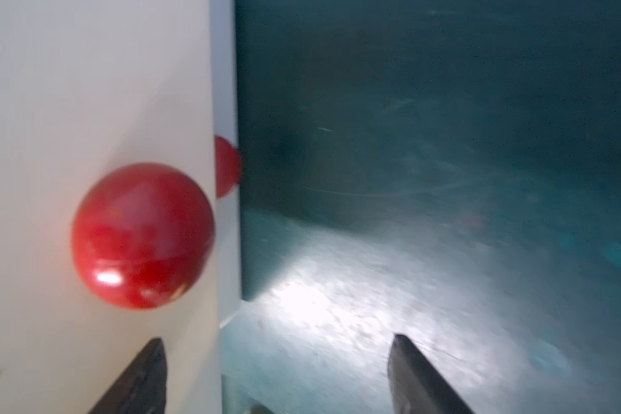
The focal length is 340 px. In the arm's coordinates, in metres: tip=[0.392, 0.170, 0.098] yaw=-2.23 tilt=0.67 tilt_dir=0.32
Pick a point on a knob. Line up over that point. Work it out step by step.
Knob: at (143, 235)
Where the gripper would land: (368, 263)
Offset right in the image ≈ -0.029 m
Offset up in the image ≈ 0.034 m
Image right, in the arm's axes = (cos(yaw), sin(yaw)) = (cos(-2.23), sin(-2.23)) = (-0.612, -0.790)
Image up, in the arm's axes = (-sin(yaw), cos(yaw)) = (0.790, -0.612)
Move = offset right × image right + offset up × image up = -0.029 × (-0.612, -0.790) + 0.034 × (0.790, -0.612) = (0.045, 0.002) m
New position = tip + move = (0.392, 0.170) + (0.045, 0.002) = (0.437, 0.172) m
Distance to move = √(0.045² + 0.002²) = 0.045 m
Already lined up (within 0.02 m)? 0.045 ≥ 0.02, so no
